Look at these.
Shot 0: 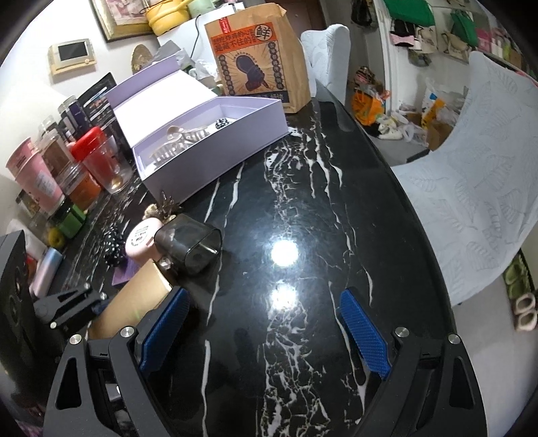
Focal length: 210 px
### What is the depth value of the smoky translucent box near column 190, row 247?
0.152 m

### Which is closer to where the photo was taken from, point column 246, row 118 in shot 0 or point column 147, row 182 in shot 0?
point column 147, row 182 in shot 0

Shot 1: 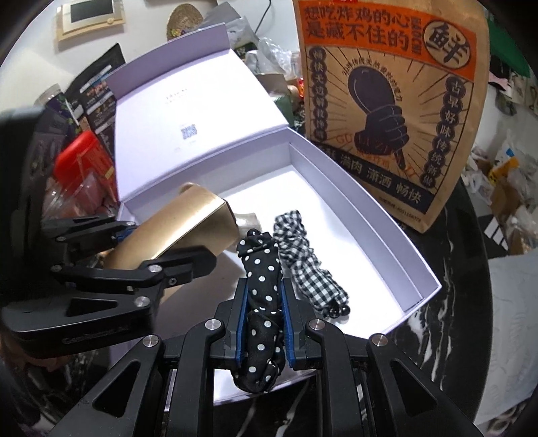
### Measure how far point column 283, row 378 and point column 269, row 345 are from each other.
0.066 m

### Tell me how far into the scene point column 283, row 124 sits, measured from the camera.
0.218 m

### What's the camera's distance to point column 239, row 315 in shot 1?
0.084 m

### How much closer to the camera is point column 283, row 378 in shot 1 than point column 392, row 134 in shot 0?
1.272 m

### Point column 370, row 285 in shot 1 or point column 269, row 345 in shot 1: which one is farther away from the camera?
point column 370, row 285 in shot 1

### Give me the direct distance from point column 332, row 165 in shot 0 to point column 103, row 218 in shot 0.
0.405 m

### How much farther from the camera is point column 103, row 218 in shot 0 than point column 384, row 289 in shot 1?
0.170 m

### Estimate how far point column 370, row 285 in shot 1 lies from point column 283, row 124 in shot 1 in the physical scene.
0.192 m

